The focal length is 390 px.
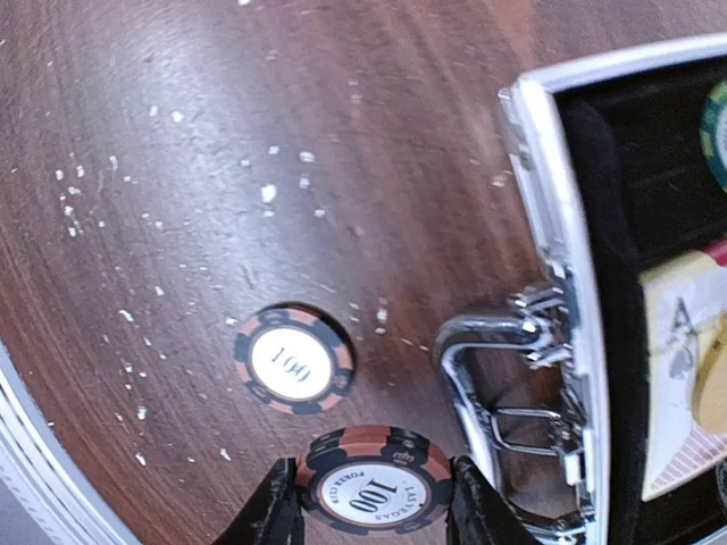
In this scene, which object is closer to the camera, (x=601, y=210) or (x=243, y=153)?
(x=601, y=210)

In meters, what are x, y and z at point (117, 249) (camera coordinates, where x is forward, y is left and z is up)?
(0.119, 0.091, 0.008)

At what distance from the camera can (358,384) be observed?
0.405 ft

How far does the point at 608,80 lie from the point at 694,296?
2.48 inches

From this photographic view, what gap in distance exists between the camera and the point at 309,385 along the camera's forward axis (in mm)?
125

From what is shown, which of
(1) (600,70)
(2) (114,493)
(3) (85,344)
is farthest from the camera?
(2) (114,493)

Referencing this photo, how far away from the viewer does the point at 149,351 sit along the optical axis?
129 mm

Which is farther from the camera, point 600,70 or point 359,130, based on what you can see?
point 359,130

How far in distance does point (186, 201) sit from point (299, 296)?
47 millimetres

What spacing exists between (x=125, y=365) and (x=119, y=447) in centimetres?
5.6

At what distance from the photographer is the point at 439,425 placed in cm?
12.6

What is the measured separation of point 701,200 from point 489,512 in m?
0.10

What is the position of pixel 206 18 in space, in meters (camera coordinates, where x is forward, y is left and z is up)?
(0.095, 0.051, 0.078)

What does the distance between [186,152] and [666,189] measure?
0.15 metres

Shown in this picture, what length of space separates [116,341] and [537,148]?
0.515 ft

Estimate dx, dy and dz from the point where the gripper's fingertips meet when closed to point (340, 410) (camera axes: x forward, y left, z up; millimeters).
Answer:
(35, 12, 6)

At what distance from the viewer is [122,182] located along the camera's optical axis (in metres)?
0.11

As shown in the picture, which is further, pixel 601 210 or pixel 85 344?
pixel 85 344

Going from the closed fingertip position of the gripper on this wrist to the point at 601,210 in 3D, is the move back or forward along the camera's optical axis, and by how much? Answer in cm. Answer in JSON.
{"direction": "back", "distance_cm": 2.5}

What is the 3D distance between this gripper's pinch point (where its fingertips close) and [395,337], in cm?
4.3

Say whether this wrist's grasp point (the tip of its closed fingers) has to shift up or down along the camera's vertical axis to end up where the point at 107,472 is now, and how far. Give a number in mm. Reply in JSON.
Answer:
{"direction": "down", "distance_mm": 57}

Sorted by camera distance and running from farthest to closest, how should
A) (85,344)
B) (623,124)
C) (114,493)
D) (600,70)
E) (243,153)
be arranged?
1. (114,493)
2. (85,344)
3. (243,153)
4. (623,124)
5. (600,70)

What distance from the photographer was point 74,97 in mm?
104

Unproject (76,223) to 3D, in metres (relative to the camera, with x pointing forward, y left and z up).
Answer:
(0.118, 0.112, 0.018)

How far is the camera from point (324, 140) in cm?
10.3

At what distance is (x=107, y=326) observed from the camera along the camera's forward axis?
5.06 inches

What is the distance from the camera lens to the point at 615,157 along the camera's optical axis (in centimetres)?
6.2
